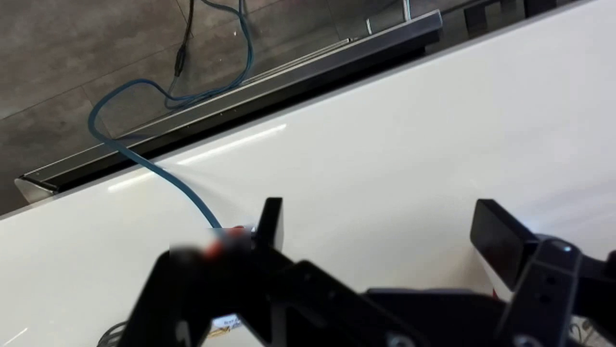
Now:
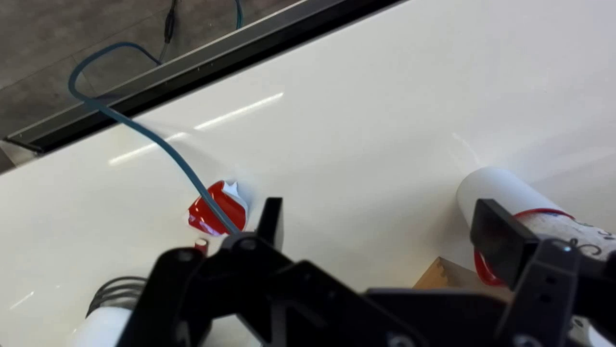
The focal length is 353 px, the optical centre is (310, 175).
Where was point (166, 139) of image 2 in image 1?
[185, 180]
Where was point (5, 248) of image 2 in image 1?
[9, 287]
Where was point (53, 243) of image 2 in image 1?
[59, 282]
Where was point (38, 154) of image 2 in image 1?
[54, 193]
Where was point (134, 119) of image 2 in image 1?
[153, 162]
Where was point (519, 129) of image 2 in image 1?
[537, 183]
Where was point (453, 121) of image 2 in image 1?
[472, 173]
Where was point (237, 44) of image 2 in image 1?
[259, 91]
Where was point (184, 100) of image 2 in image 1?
[206, 145]
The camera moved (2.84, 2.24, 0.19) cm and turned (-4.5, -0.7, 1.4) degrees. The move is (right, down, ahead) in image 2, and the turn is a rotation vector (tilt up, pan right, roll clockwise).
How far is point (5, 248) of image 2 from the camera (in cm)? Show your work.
Same point in image 1: (9, 287)
Lens distortion: small
Corrected for the turn = (9, 287) rotated by (4.5, 0.7, -1.4) degrees = (25, 263)
Parallax in x = 25 − 5 = 20 px
Pixels from centre = 25 − 310 = -285 px
Depth = (focal length × move right − pixels from centre × move ahead) / parallax = (353 × 2.84 − (-285) × 0.19) / 20 = (1002.52 − (-54.15)) / 20 = 1056.67 / 20 = 52.8 cm
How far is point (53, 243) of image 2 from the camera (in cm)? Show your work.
Same point in image 1: (59, 282)
Lens distortion: small
Corrected for the turn = (59, 282) rotated by (4.5, 0.7, -1.4) degrees = (73, 257)
Parallax in x = 73 − 53 = 20 px
Pixels from centre = 73 − 310 = -237 px
Depth = (focal length × move right − pixels from centre × move ahead) / parallax = (353 × 2.84 − (-237) × 0.19) / 20 = (1002.52 − (-45.03)) / 20 = 1047.55 / 20 = 52.4 cm
